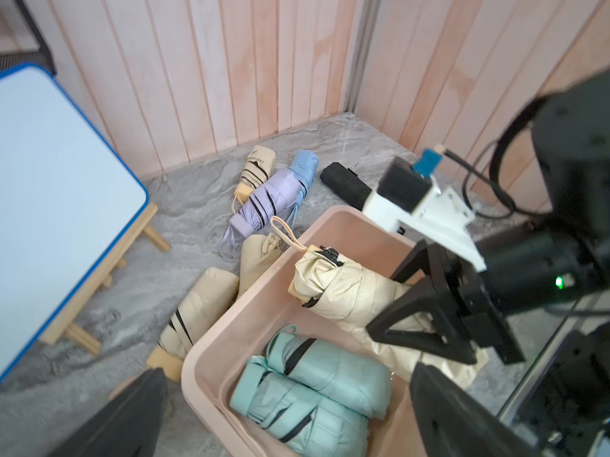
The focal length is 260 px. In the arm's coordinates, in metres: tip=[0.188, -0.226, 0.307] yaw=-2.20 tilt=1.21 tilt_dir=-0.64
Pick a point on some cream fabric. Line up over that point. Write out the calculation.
Cream fabric: pixel (211, 295)
Where the gripper would land: (281, 451)
Error right in the picture ≈ -0.109 m
Error up in the picture ≈ 0.168 m
Picture right, in the arm's axes = (cos(yaw), sin(yaw)) = (cos(-2.20), sin(-2.20)) = (-0.589, -0.808)
Picture up, in the arm's axes = (-sin(yaw), cos(yaw)) = (0.808, -0.589)
Move = error right × picture right + error up × picture up = -0.109 × (-0.589, -0.808) + 0.168 × (0.808, -0.589) = (0.200, -0.011) m
Target = tip + move = (0.188, -0.226) + (0.200, -0.011) = (0.388, -0.237) m
Distance to move = √(0.200² + (-0.011)²) = 0.200 m
Already lined up (within 0.02 m)? 0.200 ≥ 0.02, so no
